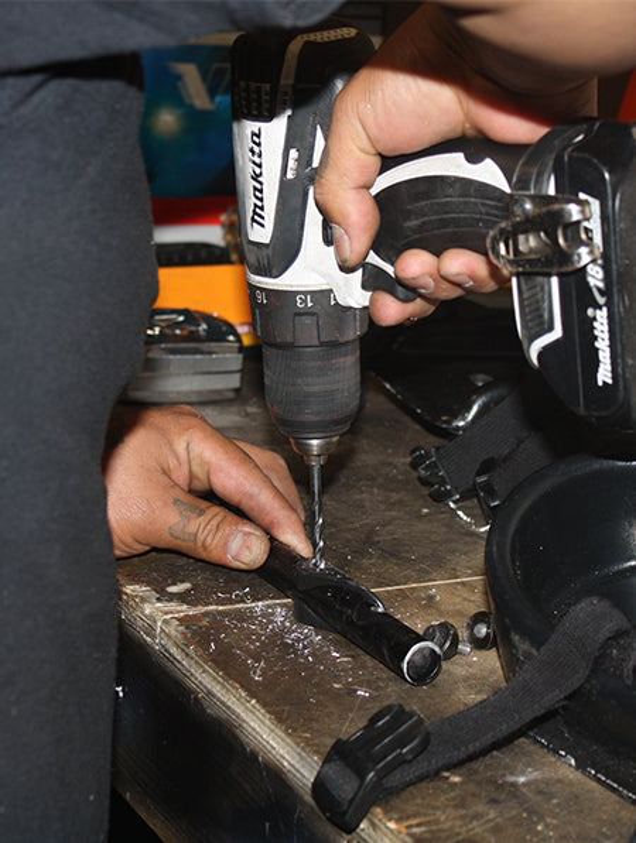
[INFO] Distance (the metal workpiece near (351, 613), the drill bit near (317, 510)): 9 cm.
[INFO] Distance (the black plastic buckle near (366, 764), the black strap near (501, 446)): 27 cm.
[INFO] Distance (the spot at pixel (23, 394), the spot at pixel (86, 243)): 5 cm.
